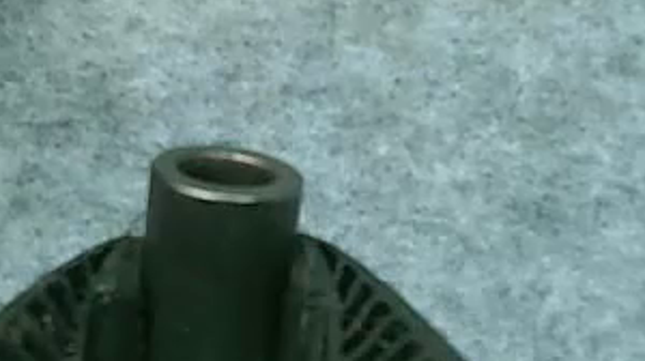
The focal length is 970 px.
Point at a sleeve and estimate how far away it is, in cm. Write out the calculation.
Location: (211, 327)
Endpoints: (142, 298), (285, 315)
Apparent span = sqrt((285 - 142)^2 + (315 - 298)^2) = 144 px
True span ≈ 1.8 cm
Distance from the camera = focal length * true span / apparent span = 970 * 1.8 / 144 = 12.1 cm
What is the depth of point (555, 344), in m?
0.142
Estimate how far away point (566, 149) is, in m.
0.146
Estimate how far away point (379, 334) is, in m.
0.106
